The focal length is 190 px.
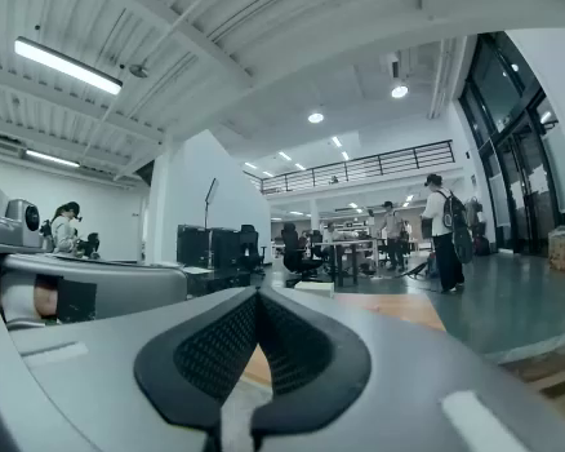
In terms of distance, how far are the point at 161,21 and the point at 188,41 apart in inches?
11.38

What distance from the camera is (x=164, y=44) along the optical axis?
3.685ft

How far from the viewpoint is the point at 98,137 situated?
2447 mm

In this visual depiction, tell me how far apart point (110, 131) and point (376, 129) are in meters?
7.85

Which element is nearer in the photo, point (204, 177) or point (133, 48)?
point (133, 48)

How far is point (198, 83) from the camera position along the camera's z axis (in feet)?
5.67

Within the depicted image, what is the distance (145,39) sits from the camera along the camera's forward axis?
1.00 m

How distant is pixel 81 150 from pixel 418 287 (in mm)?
6758

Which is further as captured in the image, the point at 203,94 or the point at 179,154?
the point at 179,154

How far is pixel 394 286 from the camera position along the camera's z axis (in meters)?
3.19

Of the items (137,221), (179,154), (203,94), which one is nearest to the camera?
(203,94)

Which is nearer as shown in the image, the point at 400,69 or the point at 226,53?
the point at 226,53

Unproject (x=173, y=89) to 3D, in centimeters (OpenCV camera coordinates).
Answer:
(-130.9, -163.0, 176.3)

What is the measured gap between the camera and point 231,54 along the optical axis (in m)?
1.42

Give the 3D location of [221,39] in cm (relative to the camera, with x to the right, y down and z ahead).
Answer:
(-52.0, -168.4, 121.7)

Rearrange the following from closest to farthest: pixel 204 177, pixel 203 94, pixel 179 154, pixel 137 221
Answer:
pixel 203 94
pixel 179 154
pixel 204 177
pixel 137 221

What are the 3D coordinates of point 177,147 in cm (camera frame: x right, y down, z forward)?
(-162.7, -118.2, 257.1)

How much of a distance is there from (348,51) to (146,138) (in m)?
3.09

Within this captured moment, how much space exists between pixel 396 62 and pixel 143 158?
6147mm

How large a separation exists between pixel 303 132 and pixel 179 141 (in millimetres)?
5357

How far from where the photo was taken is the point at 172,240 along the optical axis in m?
2.56

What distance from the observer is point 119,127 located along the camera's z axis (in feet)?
6.68

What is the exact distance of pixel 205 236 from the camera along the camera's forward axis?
3.08 metres
